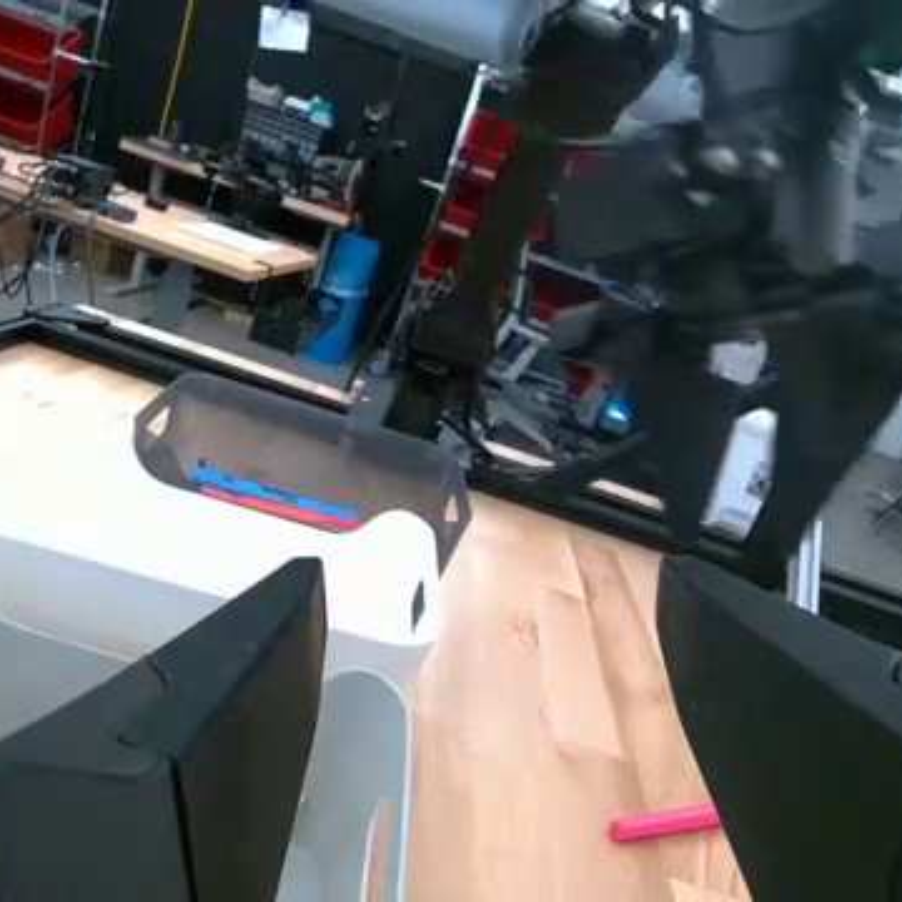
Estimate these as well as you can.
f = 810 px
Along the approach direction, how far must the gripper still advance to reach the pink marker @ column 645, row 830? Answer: 20.2 centimeters
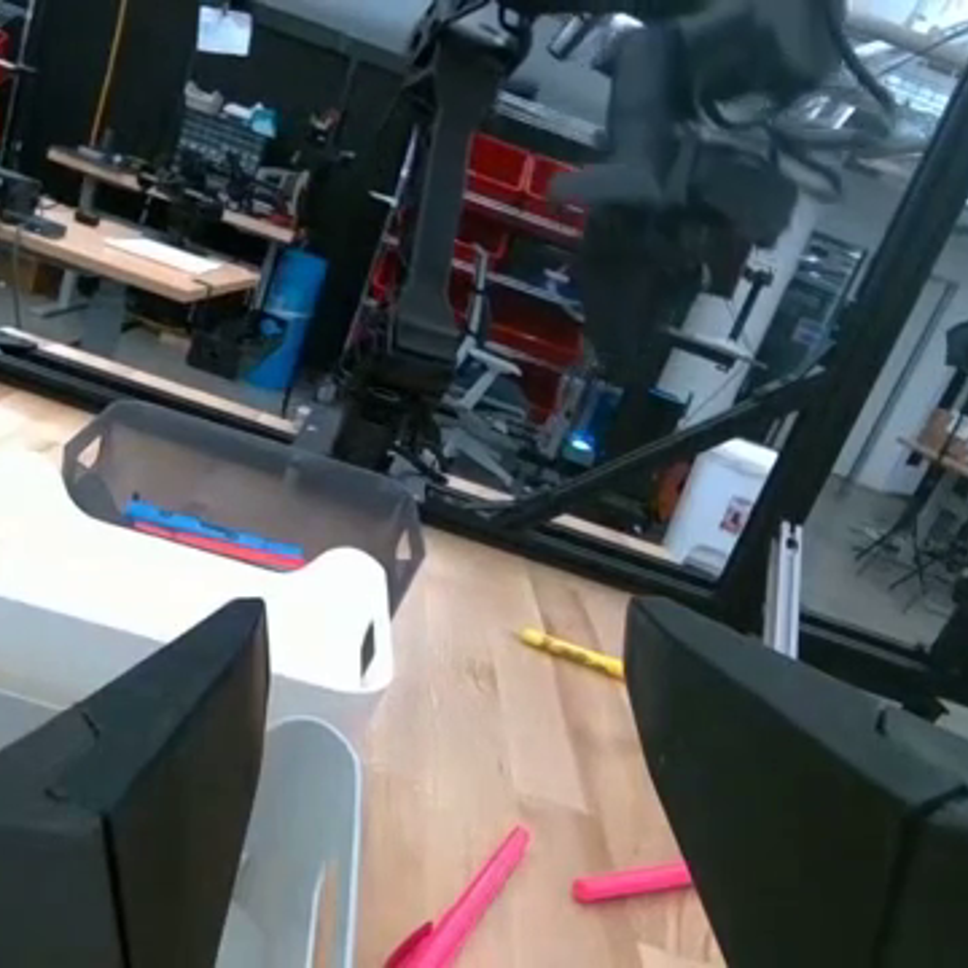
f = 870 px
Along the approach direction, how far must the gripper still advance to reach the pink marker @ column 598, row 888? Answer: 20.1 centimeters
